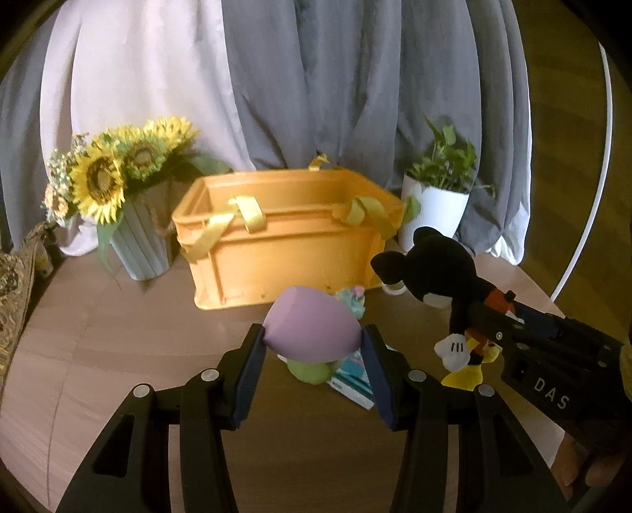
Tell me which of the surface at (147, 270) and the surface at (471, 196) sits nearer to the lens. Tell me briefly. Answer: The surface at (147, 270) is closer.
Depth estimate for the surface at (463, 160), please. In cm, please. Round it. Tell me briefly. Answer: Close to 33 centimeters.
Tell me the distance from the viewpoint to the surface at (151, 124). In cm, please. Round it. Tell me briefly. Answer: 27 centimeters or so.
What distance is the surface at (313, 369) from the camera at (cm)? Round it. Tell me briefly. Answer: The depth is 23 centimeters.
